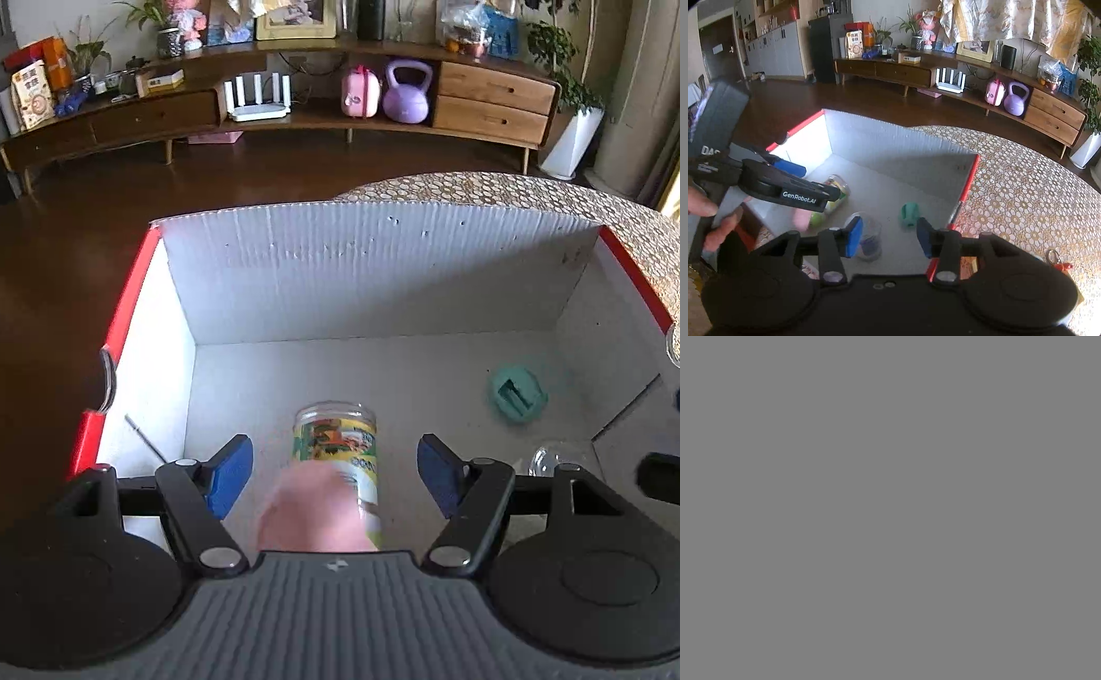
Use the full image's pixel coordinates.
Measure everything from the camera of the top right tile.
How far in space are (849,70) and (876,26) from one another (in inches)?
24.80

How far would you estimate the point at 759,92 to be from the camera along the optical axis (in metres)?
2.400

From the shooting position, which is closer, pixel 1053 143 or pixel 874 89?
pixel 1053 143

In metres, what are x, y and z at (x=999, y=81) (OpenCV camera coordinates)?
(0.866, -0.749, 1.214)

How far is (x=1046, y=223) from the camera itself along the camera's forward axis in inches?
10.46

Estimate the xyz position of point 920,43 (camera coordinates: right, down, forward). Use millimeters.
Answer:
(270, -1203, 1427)

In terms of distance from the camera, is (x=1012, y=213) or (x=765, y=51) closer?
(x=1012, y=213)

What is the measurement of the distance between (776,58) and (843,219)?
140.06 inches

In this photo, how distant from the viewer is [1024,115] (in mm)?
1194

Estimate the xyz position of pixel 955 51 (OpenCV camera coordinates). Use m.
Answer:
(0.597, -1.149, 1.435)

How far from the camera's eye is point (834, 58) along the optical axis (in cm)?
186.5

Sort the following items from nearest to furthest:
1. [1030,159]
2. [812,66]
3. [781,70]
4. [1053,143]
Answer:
1. [1030,159]
2. [1053,143]
3. [812,66]
4. [781,70]

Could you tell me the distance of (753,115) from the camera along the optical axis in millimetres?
1793

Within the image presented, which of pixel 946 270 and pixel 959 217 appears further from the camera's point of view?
pixel 959 217

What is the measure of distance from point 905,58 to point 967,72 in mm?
591

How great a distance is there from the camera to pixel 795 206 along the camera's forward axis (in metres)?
0.165

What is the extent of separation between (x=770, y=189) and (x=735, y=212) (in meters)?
0.072

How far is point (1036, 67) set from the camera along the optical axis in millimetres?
1104

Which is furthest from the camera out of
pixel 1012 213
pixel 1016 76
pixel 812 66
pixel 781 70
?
pixel 781 70

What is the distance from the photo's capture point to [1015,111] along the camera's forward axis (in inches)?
47.53

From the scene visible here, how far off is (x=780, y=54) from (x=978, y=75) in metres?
2.951

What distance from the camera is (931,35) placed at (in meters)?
1.422

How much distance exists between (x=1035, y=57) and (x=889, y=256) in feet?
6.109
